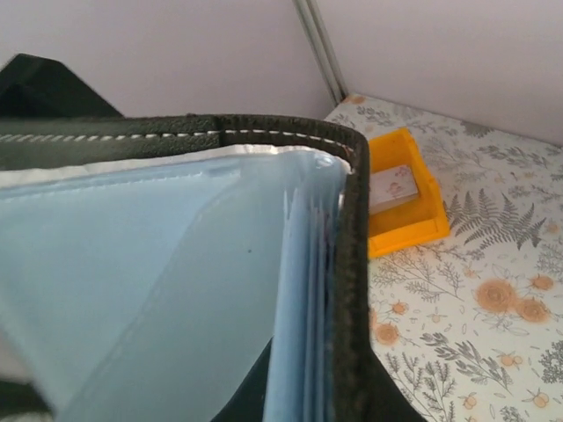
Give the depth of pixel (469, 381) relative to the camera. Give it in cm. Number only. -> 39.9
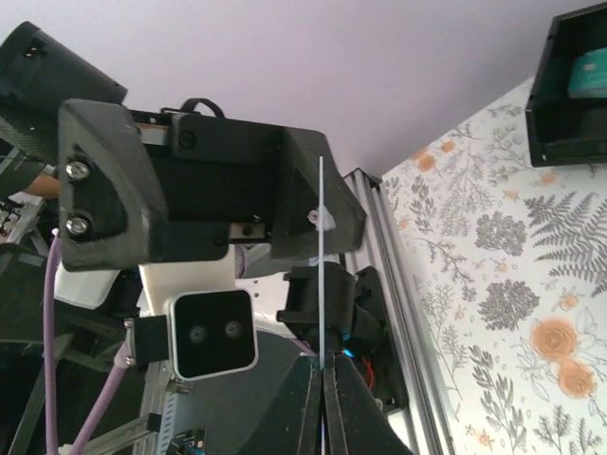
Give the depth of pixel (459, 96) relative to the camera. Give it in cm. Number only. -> 62.2
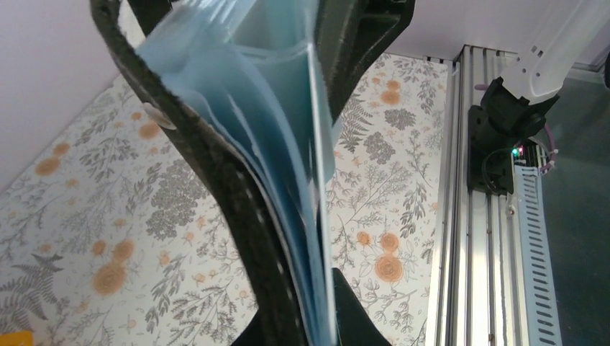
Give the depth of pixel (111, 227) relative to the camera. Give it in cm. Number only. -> 48.6
